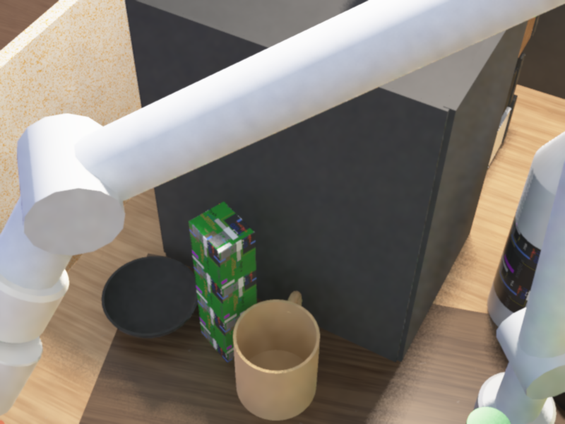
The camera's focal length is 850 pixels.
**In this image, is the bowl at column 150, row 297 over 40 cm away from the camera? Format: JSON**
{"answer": true}

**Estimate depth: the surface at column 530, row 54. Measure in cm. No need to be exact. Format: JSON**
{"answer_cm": 121}

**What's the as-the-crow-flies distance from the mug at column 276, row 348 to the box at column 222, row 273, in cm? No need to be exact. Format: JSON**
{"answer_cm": 17}

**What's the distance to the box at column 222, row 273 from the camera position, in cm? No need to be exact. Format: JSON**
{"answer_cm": 82}

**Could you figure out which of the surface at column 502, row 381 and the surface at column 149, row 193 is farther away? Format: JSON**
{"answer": "surface at column 149, row 193"}

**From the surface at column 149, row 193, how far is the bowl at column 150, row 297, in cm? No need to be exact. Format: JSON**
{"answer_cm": 17}

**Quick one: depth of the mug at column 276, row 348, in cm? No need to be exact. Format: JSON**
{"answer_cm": 95}

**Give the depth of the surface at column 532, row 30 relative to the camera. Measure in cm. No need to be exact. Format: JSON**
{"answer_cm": 101}

